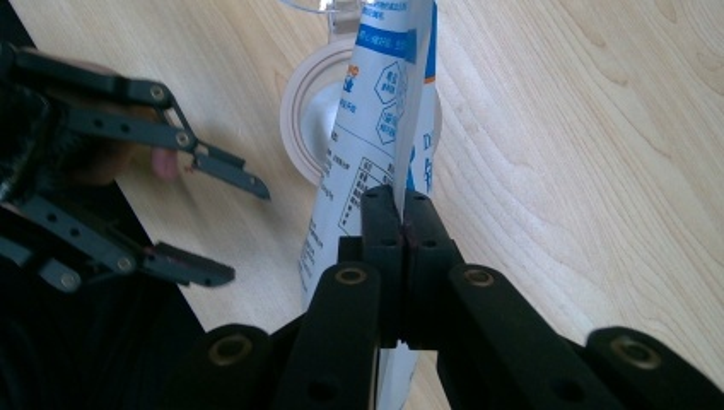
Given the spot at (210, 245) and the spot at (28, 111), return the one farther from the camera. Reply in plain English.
For the spot at (210, 245) versus the spot at (28, 111), the deeper object is the spot at (210, 245).

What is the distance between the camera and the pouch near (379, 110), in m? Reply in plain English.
Measured from the camera, the pouch near (379, 110) is 0.128 metres away.

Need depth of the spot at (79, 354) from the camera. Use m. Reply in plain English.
The spot at (79, 354) appears at a camera distance of 0.305 metres.

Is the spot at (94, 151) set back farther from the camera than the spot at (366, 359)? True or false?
True.

